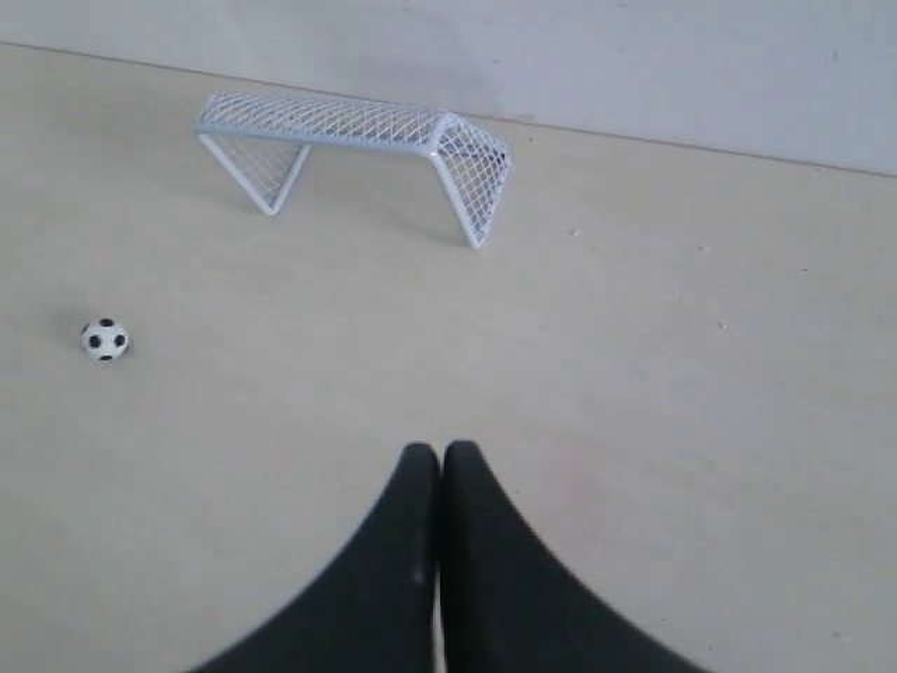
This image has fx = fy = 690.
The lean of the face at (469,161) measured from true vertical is 0 deg.
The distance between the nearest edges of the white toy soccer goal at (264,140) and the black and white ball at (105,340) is 0.150m.
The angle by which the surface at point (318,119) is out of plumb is 73 deg.
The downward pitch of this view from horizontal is 61 deg.
